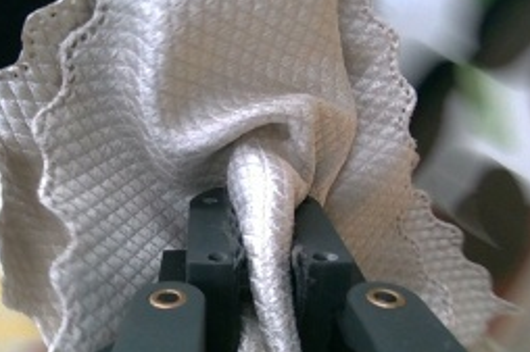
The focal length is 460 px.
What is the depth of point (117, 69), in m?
0.091
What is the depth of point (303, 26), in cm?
9.4
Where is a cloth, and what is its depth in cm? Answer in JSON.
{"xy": [188, 90], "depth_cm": 9.2}
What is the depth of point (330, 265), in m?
0.076
